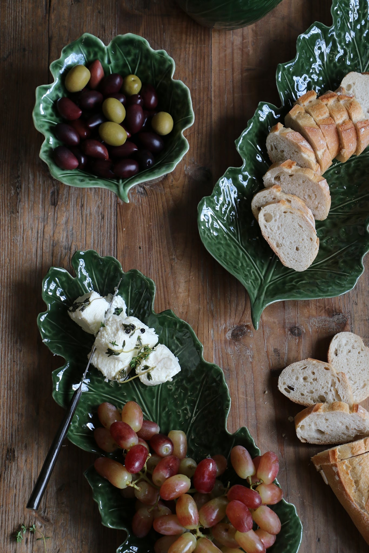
1. For a two-finger grasp, how wide is the pile of olives seen at (109,124)? Measure in centimeters. Round it.
Approximately 12 centimeters.
2. How far from the bread slice seen at (314,383) is the bowl of olives seen at (112,114)? Measure in centimeters. Round it.
Approximately 35 centimeters.
3. How wide should I open the fingers to get around the bowl of olives seen at (112,114)? Measure in centimeters. Round it.
Approximately 16 centimeters.
4. Could you tell me the width of the green ceramic leaf bowl seen at (122,64)? Measure in centimeters. Round it.
Approximately 16 centimeters.
5. How far away from the viewer does the green ceramic leaf bowl seen at (122,64) sit? Measure in centimeters. Round it.
Approximately 74 centimeters.
6. From end to end, how long is the bread slice seen at (314,383)? Measure in centimeters. Round it.
Approximately 8 centimeters.
7. How far is the bowl of olives seen at (112,114) from me, looking through this camera? Measure in centimeters. Round it.
Approximately 71 centimeters.
